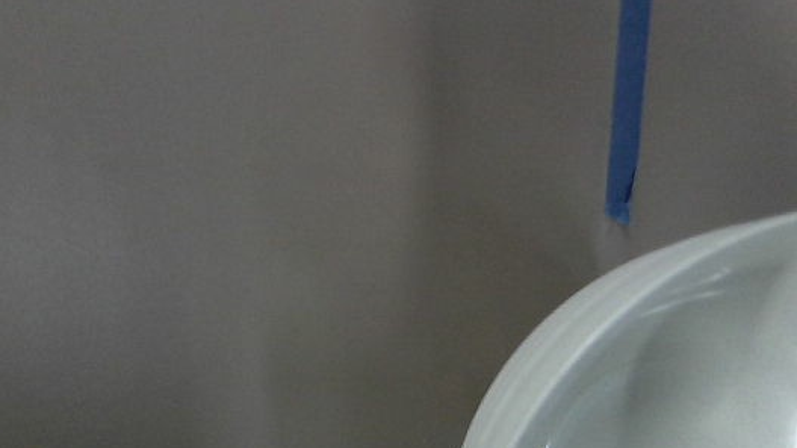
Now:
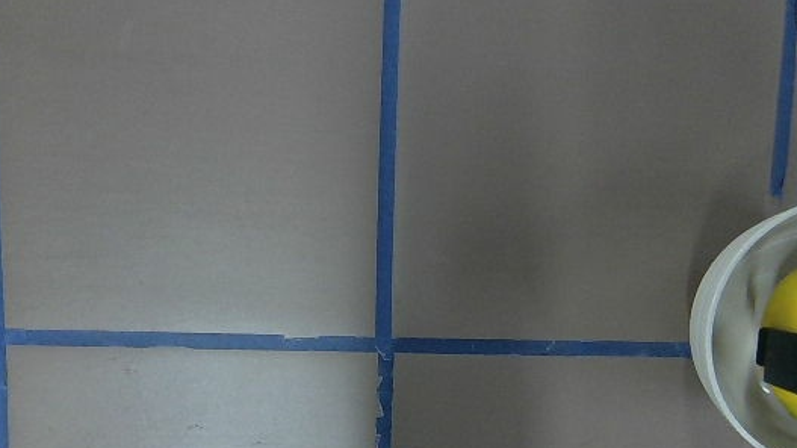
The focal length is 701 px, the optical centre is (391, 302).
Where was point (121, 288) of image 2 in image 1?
out of view
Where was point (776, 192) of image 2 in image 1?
[620, 210]
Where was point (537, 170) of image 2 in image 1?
[85, 163]
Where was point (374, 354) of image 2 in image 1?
out of view
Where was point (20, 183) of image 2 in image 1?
out of view
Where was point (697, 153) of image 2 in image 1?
[459, 127]
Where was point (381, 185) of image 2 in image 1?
out of view
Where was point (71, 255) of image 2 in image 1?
out of view
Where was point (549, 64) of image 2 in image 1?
out of view
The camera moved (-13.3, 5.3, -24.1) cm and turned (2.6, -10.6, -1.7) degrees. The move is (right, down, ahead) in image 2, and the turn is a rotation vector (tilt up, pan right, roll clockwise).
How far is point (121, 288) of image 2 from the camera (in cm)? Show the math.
Match in image 1: out of view, so can't triangulate
Depth: about 43.4 cm
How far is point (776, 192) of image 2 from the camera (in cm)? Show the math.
Match in image 1: (620, 210)
Lens distortion: small
Without the rotation = (620, 210) rotated by (-2.6, 10.6, 1.7) degrees = (776, 245)
Shift in y = 245 - 192 = 53 px
Pixels from centre = 245 - 302 = -57 px
Depth = (focal length * move down - pixels from centre * move ahead) / shift = (701 * 5.3 - (-57) * (-24.1)) / 53 = (3715.3 - 1373.7) / 53 = 2341.6 / 53 = 44.2 cm
